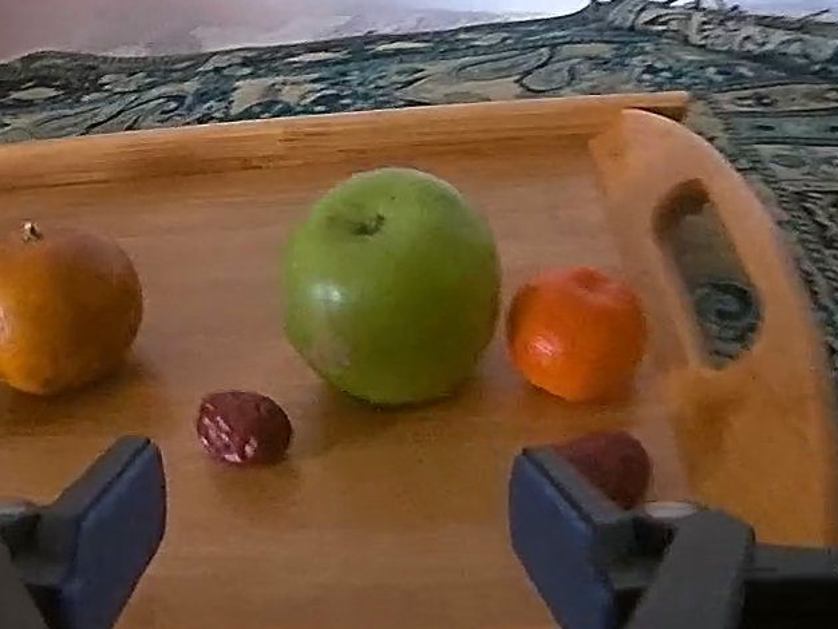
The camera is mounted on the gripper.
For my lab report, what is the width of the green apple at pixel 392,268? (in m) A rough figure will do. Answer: 0.05 meters
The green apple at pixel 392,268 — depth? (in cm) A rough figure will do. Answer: 24 centimeters
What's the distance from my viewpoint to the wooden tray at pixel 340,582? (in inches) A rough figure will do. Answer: 9 inches
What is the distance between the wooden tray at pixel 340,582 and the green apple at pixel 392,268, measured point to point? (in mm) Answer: 76 millimeters
